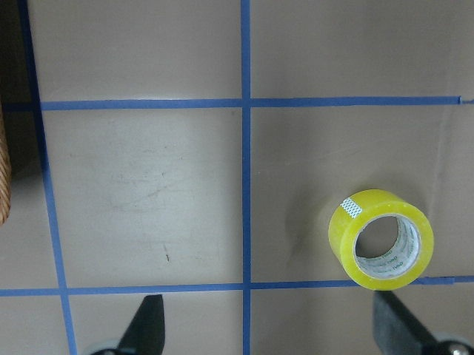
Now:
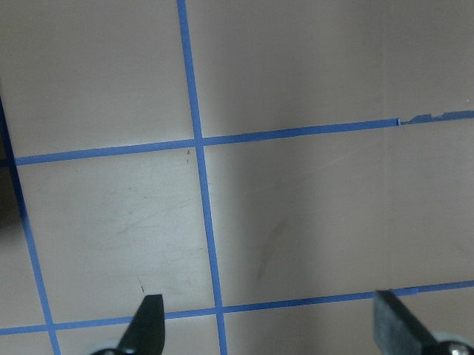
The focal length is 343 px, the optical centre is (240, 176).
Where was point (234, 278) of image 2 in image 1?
[267, 253]
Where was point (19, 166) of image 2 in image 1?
[45, 112]
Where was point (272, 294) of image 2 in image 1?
[304, 273]
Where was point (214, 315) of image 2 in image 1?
[241, 290]
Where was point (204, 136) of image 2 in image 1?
[252, 96]
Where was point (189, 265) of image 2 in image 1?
[221, 235]
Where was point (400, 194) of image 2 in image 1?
[451, 177]
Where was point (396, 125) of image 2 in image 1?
[457, 103]
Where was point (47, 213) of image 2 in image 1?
[72, 167]
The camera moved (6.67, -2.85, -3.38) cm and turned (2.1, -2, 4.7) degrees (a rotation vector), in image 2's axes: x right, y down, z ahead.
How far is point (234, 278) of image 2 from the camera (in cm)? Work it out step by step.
In image 1: (267, 253)
Lens distortion: small
Without the rotation = (267, 253) rotated by (-2.1, 2, -4.7) degrees = (286, 264)
Shift in x = 286 − 234 = 52 px
Pixels from centre = 286 − 240 = 46 px
Depth = (focal length × move right − pixels from centre × move ahead) / shift = (343 × 6.67 − 46 × (-3.38)) / 52 = (2287.81 − (-155.48)) / 52 = 2443.29 / 52 = 47.0 cm
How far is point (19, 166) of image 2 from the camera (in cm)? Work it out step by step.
In image 1: (45, 112)
Lens distortion: small
Without the rotation = (45, 112) rotated by (-2.1, 2, -4.7) degrees = (58, 141)
Shift in x = 58 − 19 = 39 px
Pixels from centre = 58 − 240 = -182 px
Depth = (focal length × move right − pixels from centre × move ahead) / shift = (343 × 6.67 − (-182) × (-3.38)) / 39 = (2287.81 − 615.16) / 39 = 1672.65 / 39 = 42.9 cm
